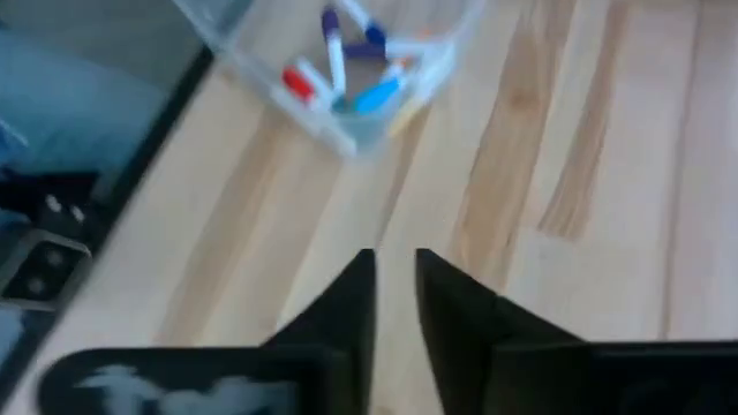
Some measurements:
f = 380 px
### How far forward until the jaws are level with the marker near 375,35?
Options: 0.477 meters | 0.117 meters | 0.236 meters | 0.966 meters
0.236 meters

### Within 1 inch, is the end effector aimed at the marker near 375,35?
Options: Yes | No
No

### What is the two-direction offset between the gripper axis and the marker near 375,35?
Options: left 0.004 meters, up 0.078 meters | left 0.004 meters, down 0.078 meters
left 0.004 meters, up 0.078 meters

